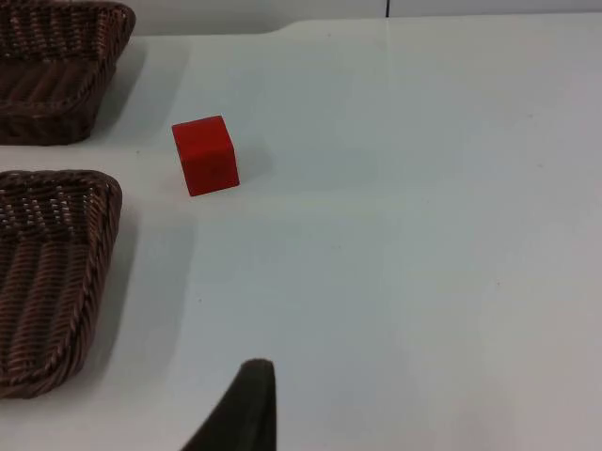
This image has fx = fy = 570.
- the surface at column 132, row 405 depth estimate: 41.3 cm
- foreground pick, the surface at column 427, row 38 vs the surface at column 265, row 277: the surface at column 265, row 277
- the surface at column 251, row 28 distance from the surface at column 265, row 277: 40.3 cm
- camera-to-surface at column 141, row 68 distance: 68.3 cm
